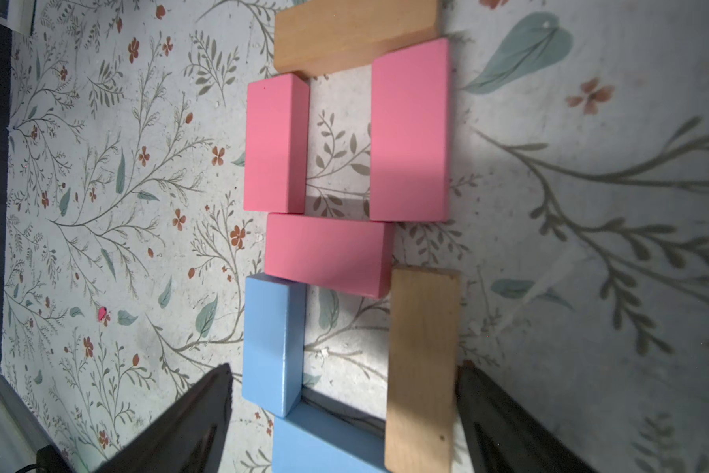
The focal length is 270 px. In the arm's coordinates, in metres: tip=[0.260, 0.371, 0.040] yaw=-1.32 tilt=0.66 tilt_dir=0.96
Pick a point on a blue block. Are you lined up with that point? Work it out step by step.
Blue block: pixel (276, 297)
Where the gripper would land if it went straight down: (378, 352)
Error right in the image ≈ -0.046 m
Error up in the image ≈ 0.022 m
Image right, in the arm's axes = (cos(yaw), sin(yaw)) = (cos(-1.32), sin(-1.32)) = (0.248, -0.969)
Image up, in the arm's axes = (-sin(yaw), cos(yaw)) = (0.969, 0.248)
Move = error right · image right + error up · image up = -0.046 · (0.248, -0.969) + 0.022 · (0.969, 0.248) = (0.010, 0.050) m
Goal = tip + move = (0.260, 0.371) + (0.010, 0.050) = (0.270, 0.421) m
Length of the move = √(0.010² + 0.050²) = 0.051 m
Lined up (within 0.02 m)? 0.051 ≥ 0.02, so no
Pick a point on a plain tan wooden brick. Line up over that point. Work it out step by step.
Plain tan wooden brick: pixel (424, 337)
Where the gripper would land if it went straight down: (378, 352)
Error right in the image ≈ 0.023 m
Error up in the image ≈ 0.015 m
Image right, in the arm's axes = (cos(yaw), sin(yaw)) = (cos(-1.32), sin(-1.32)) = (0.248, -0.969)
Image up, in the arm's axes = (-sin(yaw), cos(yaw)) = (0.969, 0.248)
Move = error right · image right + error up · image up = 0.023 · (0.248, -0.969) + 0.015 · (0.969, 0.248) = (0.020, -0.019) m
Goal = tip + move = (0.260, 0.371) + (0.020, -0.019) = (0.280, 0.352) m
Length of the move = √(0.020² + (-0.019)²) = 0.028 m
Lined up to begin with (within 0.02 m)? 0.028 ≥ 0.02, so no
